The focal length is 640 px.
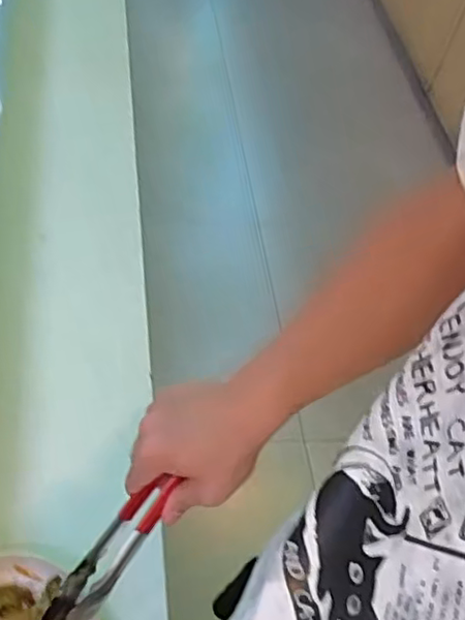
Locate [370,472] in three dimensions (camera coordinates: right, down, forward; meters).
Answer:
(0.065, 0.080, 0.308)

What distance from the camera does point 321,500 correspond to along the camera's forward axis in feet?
1.058

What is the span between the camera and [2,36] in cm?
105.4

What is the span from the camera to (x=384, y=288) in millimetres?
435

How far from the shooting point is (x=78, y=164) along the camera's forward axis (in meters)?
1.387

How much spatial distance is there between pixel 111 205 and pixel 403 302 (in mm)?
1191

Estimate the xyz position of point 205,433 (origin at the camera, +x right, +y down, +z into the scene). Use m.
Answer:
(-0.021, 0.090, 0.451)

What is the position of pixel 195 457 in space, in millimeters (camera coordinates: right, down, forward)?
(-27, 108, 452)

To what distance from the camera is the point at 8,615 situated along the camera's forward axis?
50.5 centimetres

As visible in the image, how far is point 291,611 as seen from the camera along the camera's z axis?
32.1 cm

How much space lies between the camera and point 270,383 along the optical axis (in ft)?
1.474

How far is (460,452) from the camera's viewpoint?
0.864ft

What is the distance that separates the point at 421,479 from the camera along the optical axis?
281 millimetres
